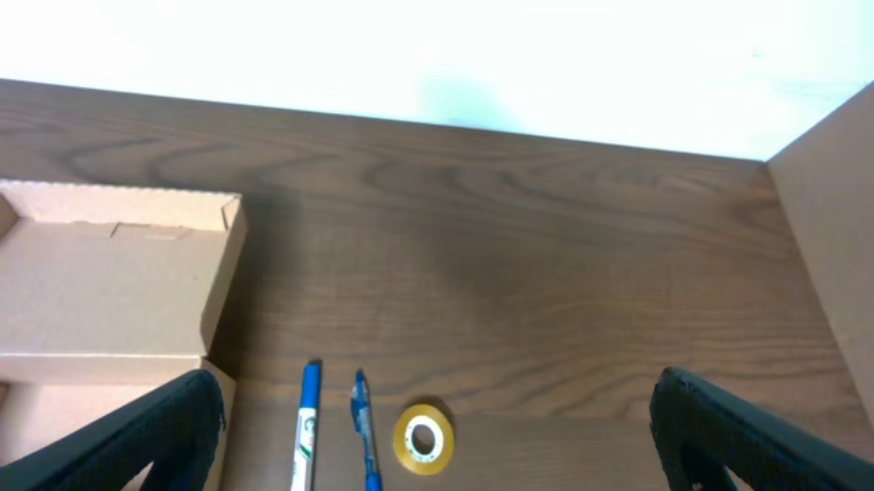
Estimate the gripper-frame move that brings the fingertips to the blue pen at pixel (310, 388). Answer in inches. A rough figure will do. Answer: In the end effector's frame, the offset from the fingertips to the blue pen at pixel (310, 388) is 4 inches left, 8 inches down and 9 inches forward.
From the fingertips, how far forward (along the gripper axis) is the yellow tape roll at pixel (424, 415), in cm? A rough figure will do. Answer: The yellow tape roll at pixel (424, 415) is 23 centimeters ahead.
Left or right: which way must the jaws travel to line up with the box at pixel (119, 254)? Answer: It's left for the box at pixel (119, 254).
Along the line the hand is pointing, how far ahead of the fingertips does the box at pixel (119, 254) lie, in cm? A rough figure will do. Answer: Estimated 26 centimeters.
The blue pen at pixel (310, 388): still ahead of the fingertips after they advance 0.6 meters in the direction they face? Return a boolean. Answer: False
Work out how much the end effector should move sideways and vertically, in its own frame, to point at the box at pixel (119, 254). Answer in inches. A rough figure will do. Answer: To line the gripper up with the box at pixel (119, 254) in its own frame, it should move 11 inches left and 4 inches down.
